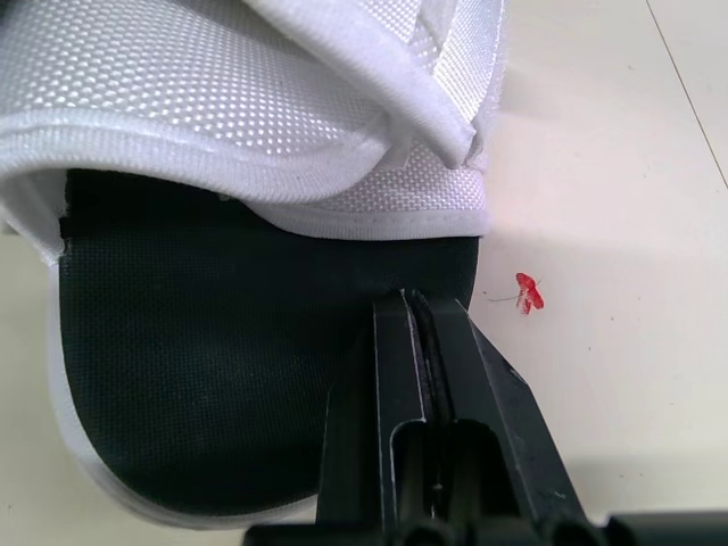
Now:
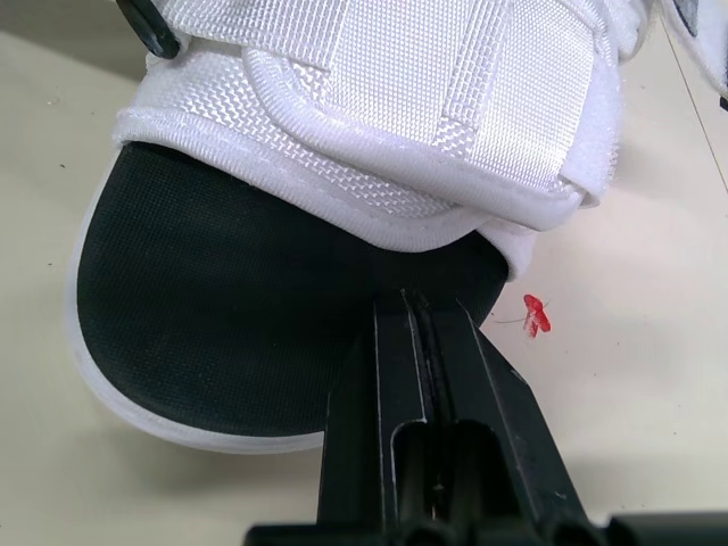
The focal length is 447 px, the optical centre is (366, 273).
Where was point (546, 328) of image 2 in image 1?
[539, 305]
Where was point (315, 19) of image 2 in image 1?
out of view
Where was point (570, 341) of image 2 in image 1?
[565, 319]
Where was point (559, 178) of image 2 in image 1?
moved
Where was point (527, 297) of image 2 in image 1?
[519, 275]
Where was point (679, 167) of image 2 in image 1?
[671, 144]
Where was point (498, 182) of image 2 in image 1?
moved
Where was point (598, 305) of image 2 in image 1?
[593, 282]
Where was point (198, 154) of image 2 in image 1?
moved
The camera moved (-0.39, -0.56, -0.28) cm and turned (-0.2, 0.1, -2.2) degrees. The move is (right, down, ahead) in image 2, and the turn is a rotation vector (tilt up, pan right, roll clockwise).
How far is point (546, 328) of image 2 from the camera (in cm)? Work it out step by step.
Match in image 1: (539, 305)
Lens distortion: small
Corrected for the turn = (539, 305) rotated by (0.2, -0.1, 2.2) degrees = (537, 310)
Disparity in y = 310 - 328 = -18 px
Pixels from centre = 310 - 273 = 37 px
Depth = (focal length * move down - pixels from centre * move ahead) / disparity = (447 * (-0.56) - 37 * (-0.28)) / (-18) = (-250.32 - (-10.36)) / (-18) = -239.96 / (-18) = 13.3 cm
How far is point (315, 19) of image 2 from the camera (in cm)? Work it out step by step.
Match in image 1: out of view, so can't triangulate
Depth ~ 7.4 cm
